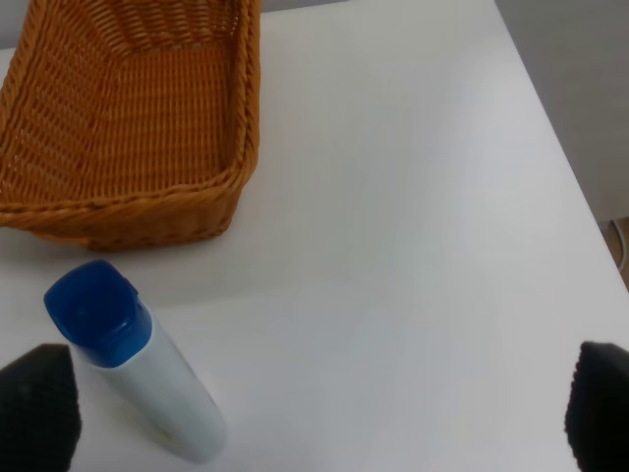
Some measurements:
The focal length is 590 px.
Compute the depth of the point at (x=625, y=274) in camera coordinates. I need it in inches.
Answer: 44.7 in
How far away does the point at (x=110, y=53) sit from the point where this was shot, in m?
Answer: 0.573 m
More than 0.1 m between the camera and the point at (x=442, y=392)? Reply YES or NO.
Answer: YES
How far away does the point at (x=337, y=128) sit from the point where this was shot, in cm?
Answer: 49.3 cm
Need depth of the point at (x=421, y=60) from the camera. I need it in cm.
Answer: 53.3 cm
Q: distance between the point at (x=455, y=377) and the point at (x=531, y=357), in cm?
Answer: 4.6 cm
